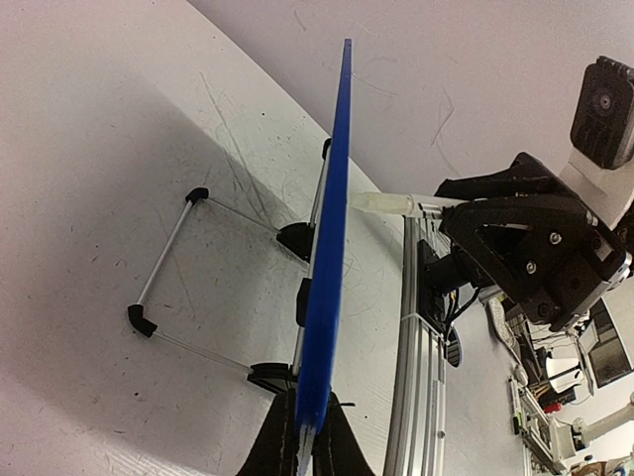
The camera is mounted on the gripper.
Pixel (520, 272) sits 16 cm from the camera.
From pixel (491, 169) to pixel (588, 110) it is 54 cm.
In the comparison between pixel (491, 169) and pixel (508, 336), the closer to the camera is pixel (491, 169).
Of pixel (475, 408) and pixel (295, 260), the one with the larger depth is pixel (475, 408).
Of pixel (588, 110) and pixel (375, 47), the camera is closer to pixel (588, 110).
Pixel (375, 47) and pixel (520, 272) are 52 cm apart.
